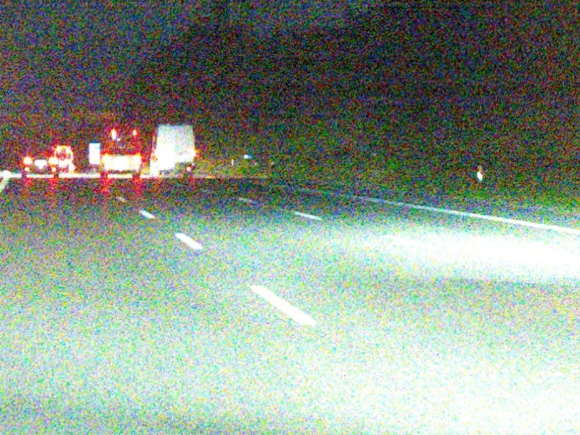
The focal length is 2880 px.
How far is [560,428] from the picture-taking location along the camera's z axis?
15.7 meters

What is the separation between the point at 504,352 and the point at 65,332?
11.8 feet

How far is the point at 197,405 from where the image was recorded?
54.2 feet

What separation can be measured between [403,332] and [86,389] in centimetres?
586

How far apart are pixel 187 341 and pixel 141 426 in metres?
6.38

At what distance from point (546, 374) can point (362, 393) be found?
2356 millimetres

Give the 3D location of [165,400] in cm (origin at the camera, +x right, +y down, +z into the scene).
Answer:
(-72, 106, 1671)

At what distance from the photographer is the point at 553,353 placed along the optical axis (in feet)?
68.2

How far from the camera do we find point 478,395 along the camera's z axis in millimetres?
17392

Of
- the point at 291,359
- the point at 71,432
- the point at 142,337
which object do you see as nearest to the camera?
the point at 71,432

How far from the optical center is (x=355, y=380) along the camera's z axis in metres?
18.4

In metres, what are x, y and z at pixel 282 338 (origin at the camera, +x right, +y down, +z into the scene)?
(-0.06, 0.92, 22.08)

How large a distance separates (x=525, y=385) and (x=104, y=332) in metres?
5.25

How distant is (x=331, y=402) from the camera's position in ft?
54.7

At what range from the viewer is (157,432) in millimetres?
14971

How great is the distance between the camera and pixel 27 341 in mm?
21280

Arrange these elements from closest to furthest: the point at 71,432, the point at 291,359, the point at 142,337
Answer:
the point at 71,432
the point at 291,359
the point at 142,337

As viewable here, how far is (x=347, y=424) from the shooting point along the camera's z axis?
612 inches

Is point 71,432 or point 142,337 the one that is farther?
point 142,337

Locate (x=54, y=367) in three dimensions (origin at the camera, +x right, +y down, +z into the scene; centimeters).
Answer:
(-156, 99, 1905)

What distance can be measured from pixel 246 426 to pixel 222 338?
689 centimetres
